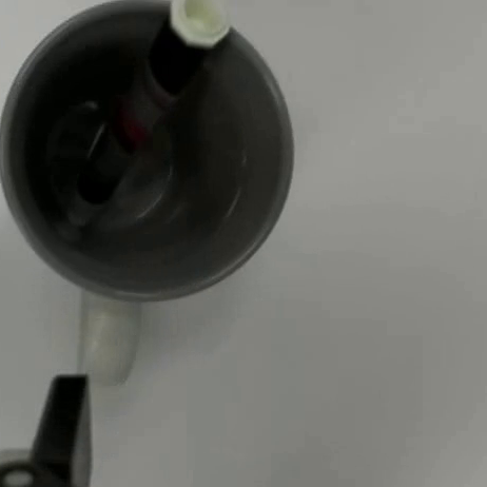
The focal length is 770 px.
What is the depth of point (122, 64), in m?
0.237
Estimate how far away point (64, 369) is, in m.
0.360
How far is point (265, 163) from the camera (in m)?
0.237
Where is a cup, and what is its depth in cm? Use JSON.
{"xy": [197, 221], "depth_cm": 28.6}
